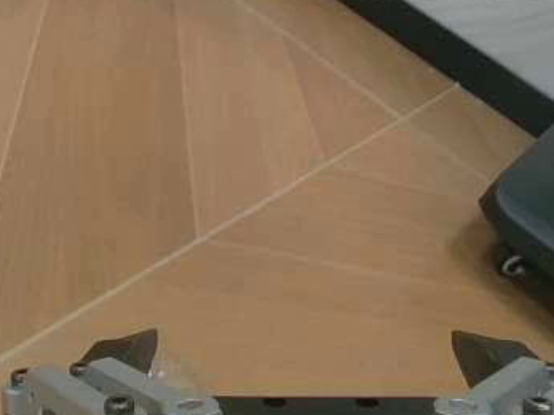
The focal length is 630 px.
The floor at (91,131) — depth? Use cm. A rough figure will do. 50
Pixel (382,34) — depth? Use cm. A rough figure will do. 97
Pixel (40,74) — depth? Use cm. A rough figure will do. 53
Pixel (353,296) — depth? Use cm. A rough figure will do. 49
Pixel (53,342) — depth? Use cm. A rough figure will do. 35
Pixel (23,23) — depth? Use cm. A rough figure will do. 58
